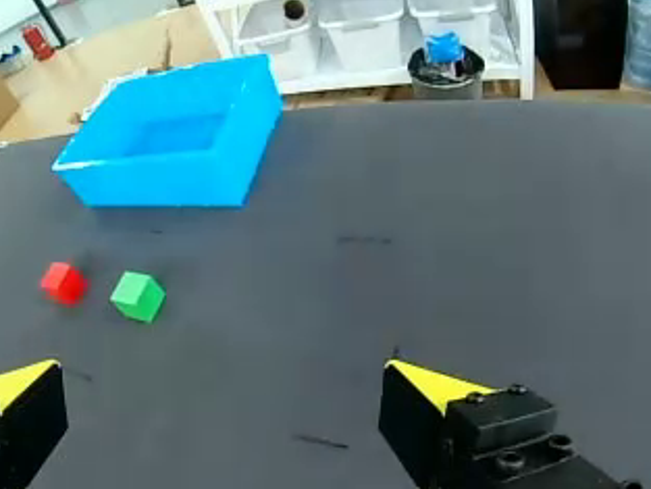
Q1. I need the actual distance from the surface at (x=375, y=82) to the surface at (x=169, y=425), not the on-screen one. Use inches. Tell me briefly.
A1. approx 57.3 inches

Q2. Measure how far the surface at (x=225, y=73) and the surface at (x=423, y=21) are from each other. Use inches. Tell me briefly.
A2. approx 43.0 inches

Q3. Of the surface at (x=423, y=21) and the surface at (x=38, y=179), which one is farther from the camera? Answer in a sentence.
A3. The surface at (x=423, y=21) is the more distant one.

